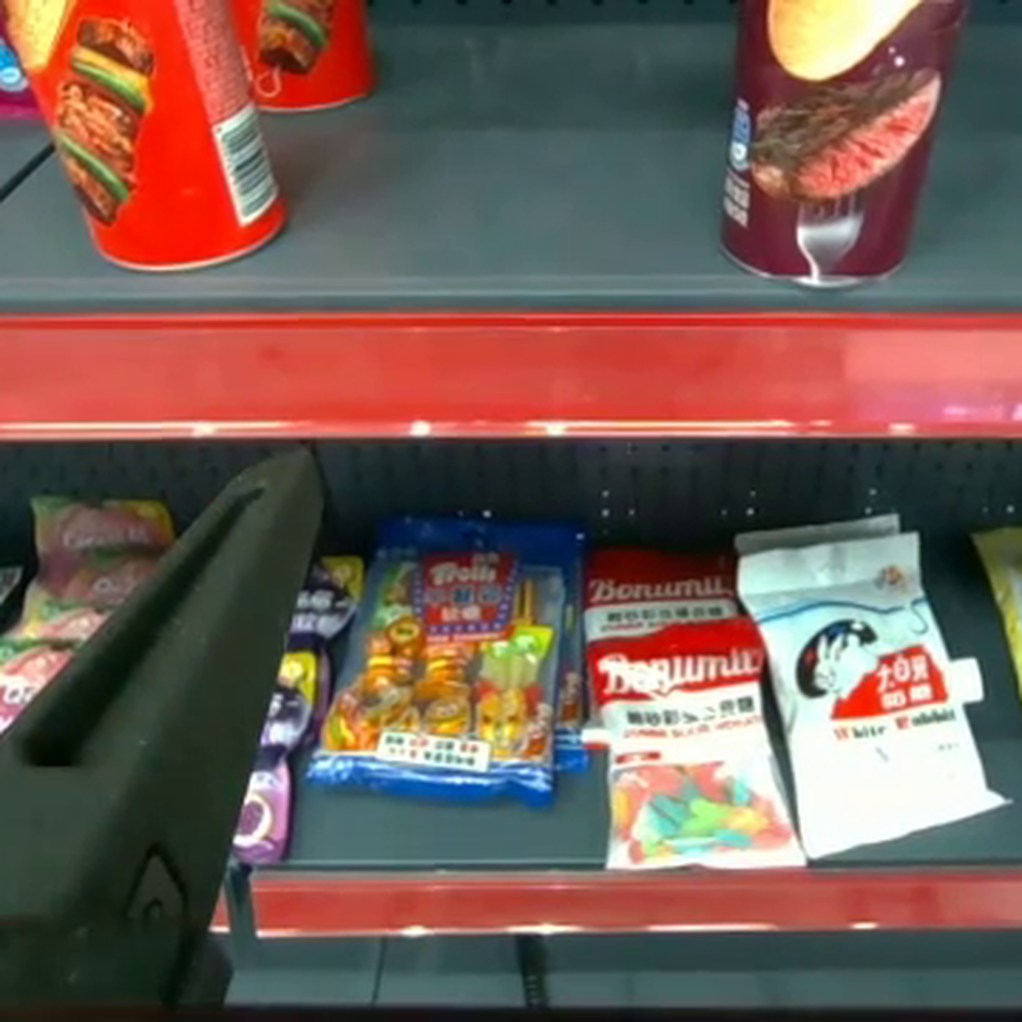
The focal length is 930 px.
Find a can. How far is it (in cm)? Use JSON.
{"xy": [838, 58], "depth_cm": 26.1}
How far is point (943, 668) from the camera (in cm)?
64.8
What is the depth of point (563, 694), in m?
0.659
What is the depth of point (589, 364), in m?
0.305
